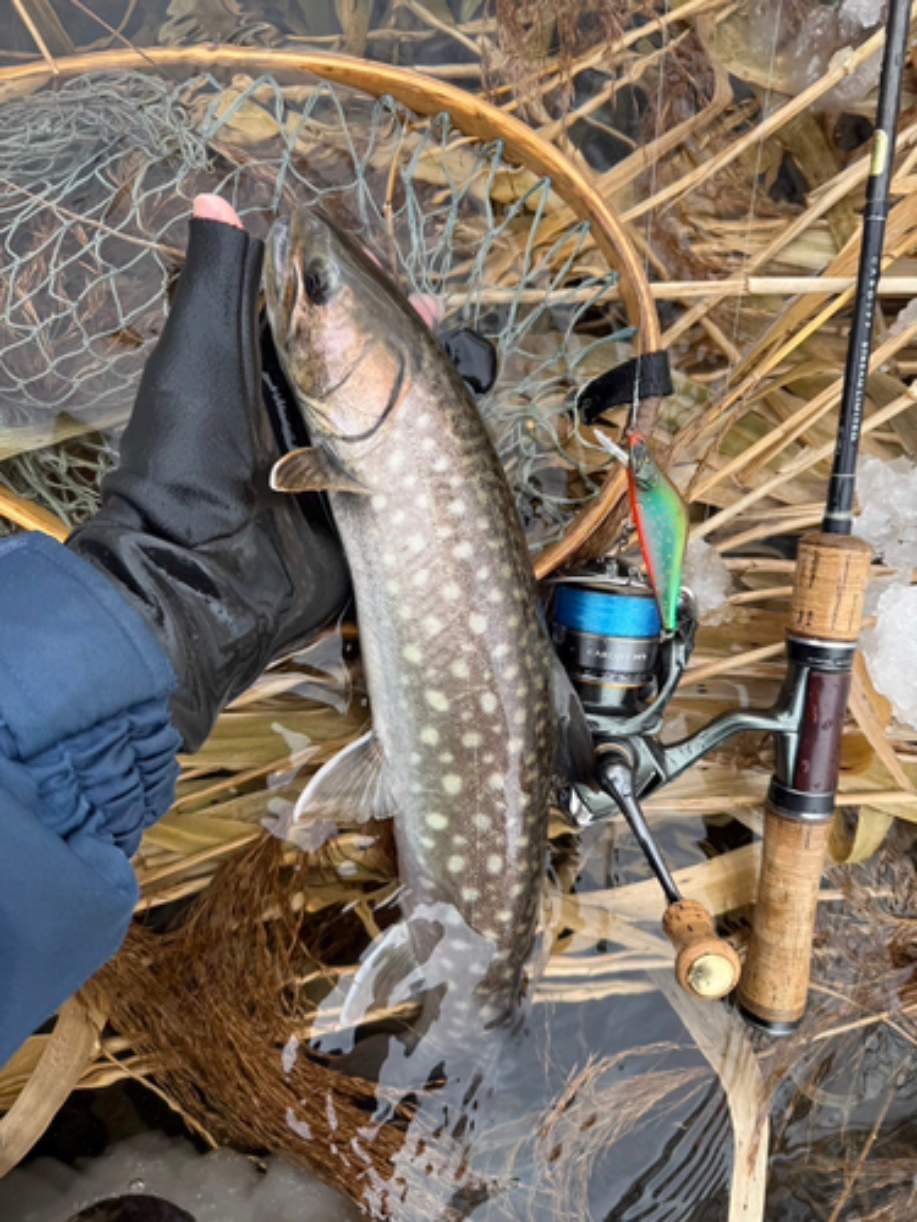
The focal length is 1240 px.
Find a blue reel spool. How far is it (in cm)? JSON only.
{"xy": [607, 639], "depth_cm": 40.5}
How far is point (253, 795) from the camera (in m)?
0.47
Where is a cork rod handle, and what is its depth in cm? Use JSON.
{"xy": [803, 788], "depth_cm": 42.4}
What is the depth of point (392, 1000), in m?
0.46
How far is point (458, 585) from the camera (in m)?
0.39
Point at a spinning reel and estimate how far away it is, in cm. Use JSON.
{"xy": [627, 734], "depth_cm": 41.6}
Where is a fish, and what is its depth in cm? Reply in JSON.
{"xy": [426, 626], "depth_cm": 39.4}
